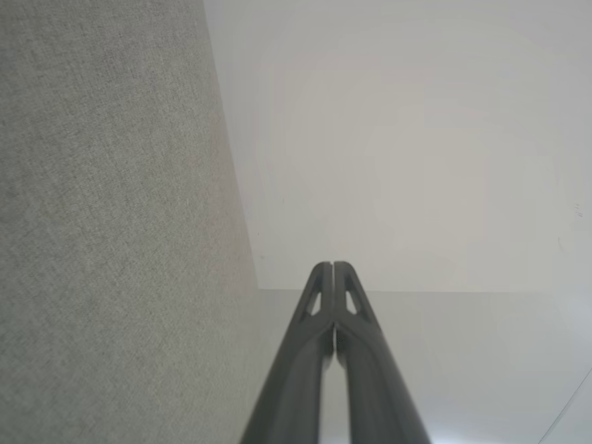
Input: 300 mm: is the spot at pixel [86, 255] farther than that from the camera? Answer yes or no.
Output: No
Input: What's the difference between how far the spot at pixel [538, 140] is and how far the spot at pixel [50, 374] is from the camera?
Output: by 311 mm
Input: How far is the spot at pixel [572, 386] from where the picture was taken?
Output: 776 mm from the camera.
Input: Estimate the camera's range to the spot at pixel [113, 102].
Output: Estimated at 190 mm.
